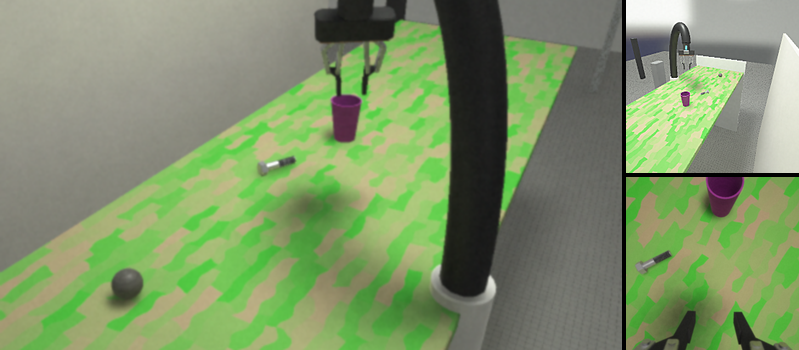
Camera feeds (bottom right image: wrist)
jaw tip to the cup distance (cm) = 28.2
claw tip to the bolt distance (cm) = 22.8
